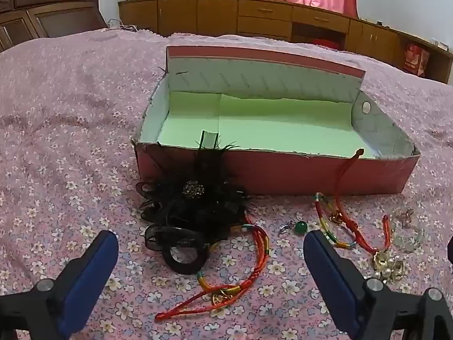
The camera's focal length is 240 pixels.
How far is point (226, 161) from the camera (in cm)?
17.8
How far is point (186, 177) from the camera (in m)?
0.170
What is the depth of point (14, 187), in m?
0.195
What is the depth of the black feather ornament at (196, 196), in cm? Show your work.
Real size ≈ 7.9 cm
Edge pixels: (148, 248), (225, 166)
Size in the image = sqrt((225 - 148)^2 + (248 - 166)^2) = 112 px
Distance = focal length * real size / size in the image = 240 * 7.9 / 112 = 16.9 cm
